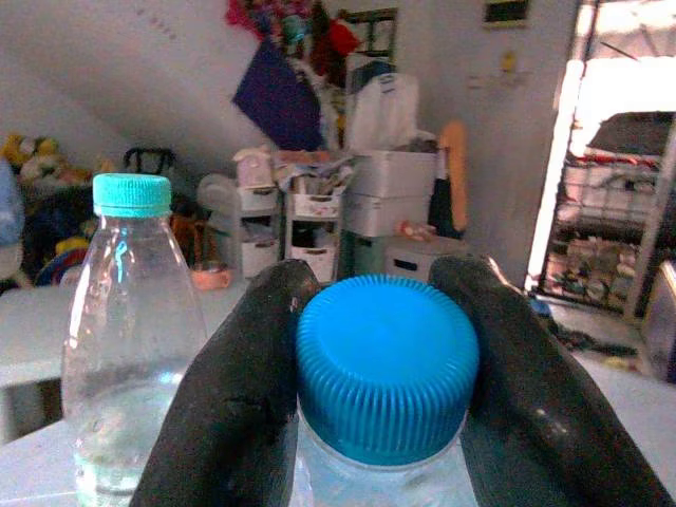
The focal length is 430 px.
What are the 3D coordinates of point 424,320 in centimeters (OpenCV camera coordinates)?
(1.4, 1.2, 7.1)

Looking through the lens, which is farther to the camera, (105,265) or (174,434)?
(105,265)

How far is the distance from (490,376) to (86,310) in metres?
0.151

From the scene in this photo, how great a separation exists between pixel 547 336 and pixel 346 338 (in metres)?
0.031

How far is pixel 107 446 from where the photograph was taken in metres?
0.162

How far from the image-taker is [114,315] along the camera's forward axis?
0.517 ft

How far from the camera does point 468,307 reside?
0.247 ft

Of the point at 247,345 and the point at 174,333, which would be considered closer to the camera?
the point at 247,345

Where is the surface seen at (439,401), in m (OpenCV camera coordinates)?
(0.015, 0.022, 0.061)

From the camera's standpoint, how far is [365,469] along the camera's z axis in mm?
68

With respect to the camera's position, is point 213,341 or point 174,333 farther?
point 174,333

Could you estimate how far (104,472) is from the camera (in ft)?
0.541

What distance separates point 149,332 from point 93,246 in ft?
0.128

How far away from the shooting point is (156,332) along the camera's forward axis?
0.536ft

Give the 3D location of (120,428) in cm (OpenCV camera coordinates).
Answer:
(-8.1, 6.8, 16.0)

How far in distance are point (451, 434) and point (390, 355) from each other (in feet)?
0.051

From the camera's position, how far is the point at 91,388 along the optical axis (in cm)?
15.9

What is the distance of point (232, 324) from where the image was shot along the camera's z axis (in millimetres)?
69

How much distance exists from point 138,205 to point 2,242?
54.15 inches

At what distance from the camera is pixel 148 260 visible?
0.538 feet
